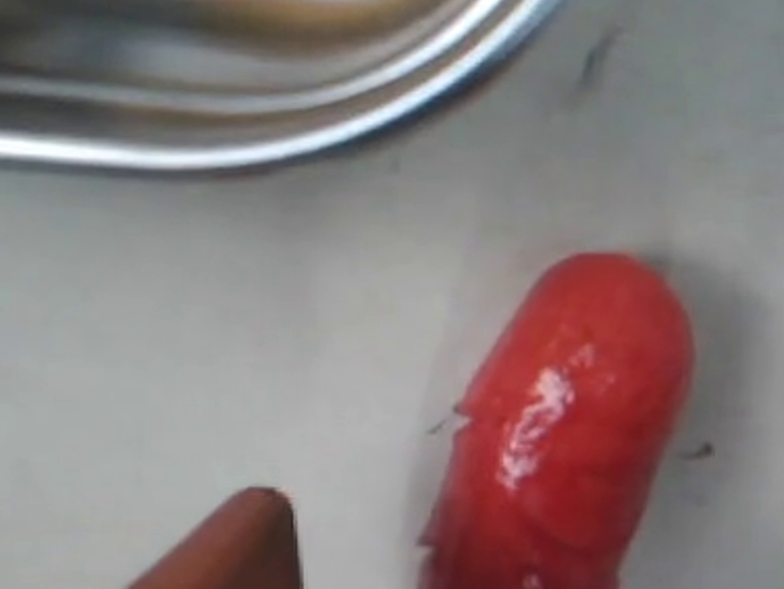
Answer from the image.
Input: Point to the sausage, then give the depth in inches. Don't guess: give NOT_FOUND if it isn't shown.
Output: [550, 527], 5.0 inches
